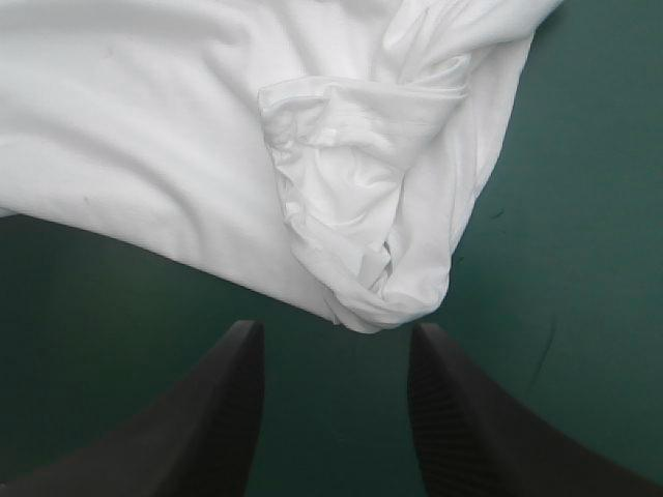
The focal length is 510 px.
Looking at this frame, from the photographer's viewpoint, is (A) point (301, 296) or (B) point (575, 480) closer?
(B) point (575, 480)

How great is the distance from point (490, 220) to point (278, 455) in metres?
0.18

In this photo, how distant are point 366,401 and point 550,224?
0.14 meters

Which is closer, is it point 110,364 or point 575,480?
point 575,480

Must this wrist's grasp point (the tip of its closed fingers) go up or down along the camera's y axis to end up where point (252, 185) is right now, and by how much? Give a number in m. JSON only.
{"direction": "up", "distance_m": 0.055}

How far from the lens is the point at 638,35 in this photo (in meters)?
0.27

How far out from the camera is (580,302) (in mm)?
269

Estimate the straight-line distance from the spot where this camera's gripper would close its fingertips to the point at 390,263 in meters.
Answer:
0.16

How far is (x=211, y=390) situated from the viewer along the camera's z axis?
0.09 meters

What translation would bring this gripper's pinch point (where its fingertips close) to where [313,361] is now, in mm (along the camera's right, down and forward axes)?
(-11, 47, 174)

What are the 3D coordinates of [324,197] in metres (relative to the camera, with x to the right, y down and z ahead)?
(-0.003, -0.015, 0.287)

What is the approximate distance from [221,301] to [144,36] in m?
0.17

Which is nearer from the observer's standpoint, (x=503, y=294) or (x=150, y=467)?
(x=150, y=467)

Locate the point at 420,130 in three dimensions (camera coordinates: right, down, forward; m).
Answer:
(0.047, -0.049, 0.269)

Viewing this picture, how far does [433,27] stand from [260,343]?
222 millimetres

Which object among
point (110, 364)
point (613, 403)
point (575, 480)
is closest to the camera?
point (575, 480)

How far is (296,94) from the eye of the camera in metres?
0.28

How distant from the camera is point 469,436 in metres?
0.08

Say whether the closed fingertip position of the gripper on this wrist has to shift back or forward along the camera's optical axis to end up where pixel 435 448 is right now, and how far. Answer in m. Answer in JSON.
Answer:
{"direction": "back", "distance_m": 0.025}

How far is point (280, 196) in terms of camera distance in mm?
284

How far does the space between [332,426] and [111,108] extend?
0.23m

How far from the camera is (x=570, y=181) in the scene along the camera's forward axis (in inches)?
10.67

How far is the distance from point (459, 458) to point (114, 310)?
0.943ft

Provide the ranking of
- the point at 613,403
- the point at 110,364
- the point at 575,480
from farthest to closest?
1. the point at 110,364
2. the point at 613,403
3. the point at 575,480

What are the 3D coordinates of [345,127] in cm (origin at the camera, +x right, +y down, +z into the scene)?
(0.8, -5.4, 28.5)

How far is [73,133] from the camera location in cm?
32.5

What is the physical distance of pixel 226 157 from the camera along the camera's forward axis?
30.5 centimetres
